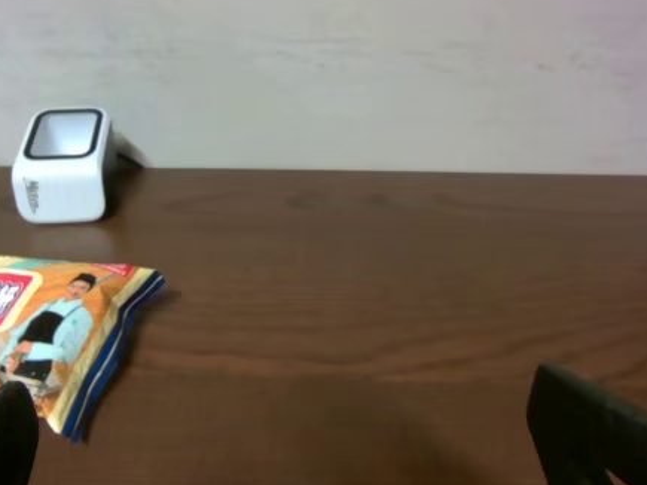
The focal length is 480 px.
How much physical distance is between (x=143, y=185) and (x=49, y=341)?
1.037 ft

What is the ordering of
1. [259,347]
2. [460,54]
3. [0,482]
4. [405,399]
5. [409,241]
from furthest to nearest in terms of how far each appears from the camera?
[460,54], [409,241], [259,347], [405,399], [0,482]

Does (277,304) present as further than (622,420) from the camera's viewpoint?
Yes

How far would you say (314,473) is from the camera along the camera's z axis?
0.865ft

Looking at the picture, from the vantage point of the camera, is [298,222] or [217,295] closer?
[217,295]

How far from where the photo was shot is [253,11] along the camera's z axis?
1.685 ft

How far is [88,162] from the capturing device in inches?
17.64

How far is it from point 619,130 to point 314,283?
440 mm

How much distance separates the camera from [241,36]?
52.5cm

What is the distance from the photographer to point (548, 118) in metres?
0.595

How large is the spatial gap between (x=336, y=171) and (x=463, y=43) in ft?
0.655

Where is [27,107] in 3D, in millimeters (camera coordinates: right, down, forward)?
(-358, -164, 548)

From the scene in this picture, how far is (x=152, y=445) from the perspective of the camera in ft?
0.880

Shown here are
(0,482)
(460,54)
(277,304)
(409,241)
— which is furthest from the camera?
(460,54)

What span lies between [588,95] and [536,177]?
0.106m

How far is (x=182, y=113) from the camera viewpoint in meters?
0.564

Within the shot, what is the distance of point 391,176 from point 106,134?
0.336m

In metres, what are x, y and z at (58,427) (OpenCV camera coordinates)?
(-0.146, 0.102, 0.251)

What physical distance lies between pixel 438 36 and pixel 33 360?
0.497 metres

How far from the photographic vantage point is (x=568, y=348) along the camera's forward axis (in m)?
0.365

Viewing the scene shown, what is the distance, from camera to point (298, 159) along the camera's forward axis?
23.75 inches

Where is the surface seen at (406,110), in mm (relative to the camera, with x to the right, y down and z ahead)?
(96, -155, 580)

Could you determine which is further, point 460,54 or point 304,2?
point 460,54
